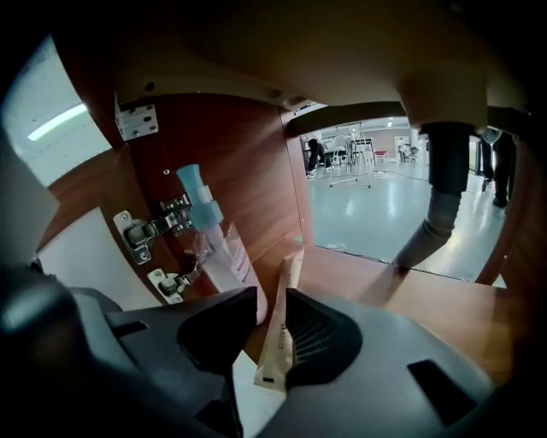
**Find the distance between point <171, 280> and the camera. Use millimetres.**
Around 135 millimetres.

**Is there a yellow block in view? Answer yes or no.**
No.

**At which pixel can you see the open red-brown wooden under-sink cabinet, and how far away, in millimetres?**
<255, 162>, 235 millimetres

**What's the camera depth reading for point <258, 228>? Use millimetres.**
Around 262 millimetres.

